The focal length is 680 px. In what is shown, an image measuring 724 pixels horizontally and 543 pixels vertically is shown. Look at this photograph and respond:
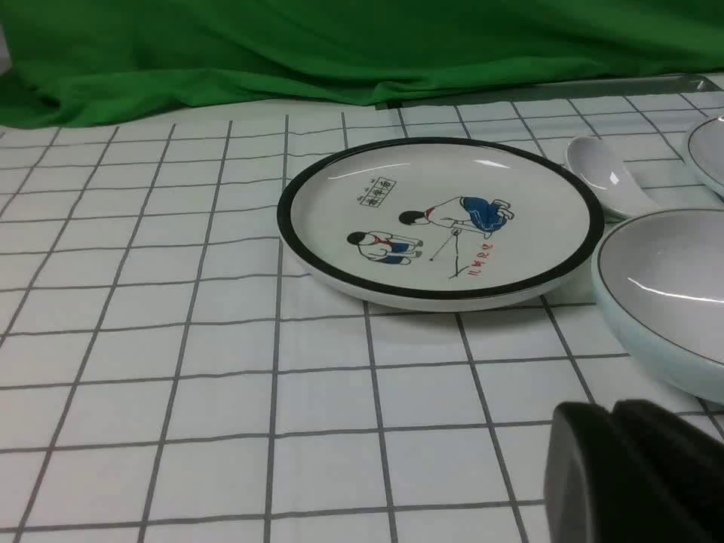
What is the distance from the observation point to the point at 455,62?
61.0 cm

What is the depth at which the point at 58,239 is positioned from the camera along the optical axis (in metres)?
0.437

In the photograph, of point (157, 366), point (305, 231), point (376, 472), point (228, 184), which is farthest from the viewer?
point (228, 184)

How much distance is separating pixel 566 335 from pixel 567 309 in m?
0.022

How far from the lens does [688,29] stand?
0.618 meters

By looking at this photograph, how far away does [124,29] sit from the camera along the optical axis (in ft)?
1.916

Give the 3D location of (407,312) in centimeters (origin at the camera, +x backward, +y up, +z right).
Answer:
(-36.6, -2.2, 2.4)

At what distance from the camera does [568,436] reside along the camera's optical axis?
107 millimetres

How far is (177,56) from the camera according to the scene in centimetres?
59.9

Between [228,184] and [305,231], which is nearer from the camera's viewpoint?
[305,231]

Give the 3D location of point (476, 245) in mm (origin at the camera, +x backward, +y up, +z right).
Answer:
(-406, 15, 68)

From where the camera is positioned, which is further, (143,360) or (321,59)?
(321,59)

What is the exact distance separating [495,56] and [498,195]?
0.711ft

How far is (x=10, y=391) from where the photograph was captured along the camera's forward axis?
0.324 m

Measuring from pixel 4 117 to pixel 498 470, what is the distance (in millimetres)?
539

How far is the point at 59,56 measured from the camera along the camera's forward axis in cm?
59.2

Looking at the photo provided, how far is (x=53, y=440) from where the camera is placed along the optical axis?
0.298 m

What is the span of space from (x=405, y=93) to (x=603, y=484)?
0.534 m

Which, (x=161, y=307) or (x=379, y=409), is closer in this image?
(x=379, y=409)

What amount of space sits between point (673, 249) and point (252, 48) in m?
0.384

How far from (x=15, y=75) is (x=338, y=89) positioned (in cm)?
32.6

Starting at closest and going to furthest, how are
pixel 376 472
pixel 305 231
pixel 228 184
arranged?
pixel 376 472
pixel 305 231
pixel 228 184

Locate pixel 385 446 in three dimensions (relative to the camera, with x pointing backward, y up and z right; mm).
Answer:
(-291, -75, 10)
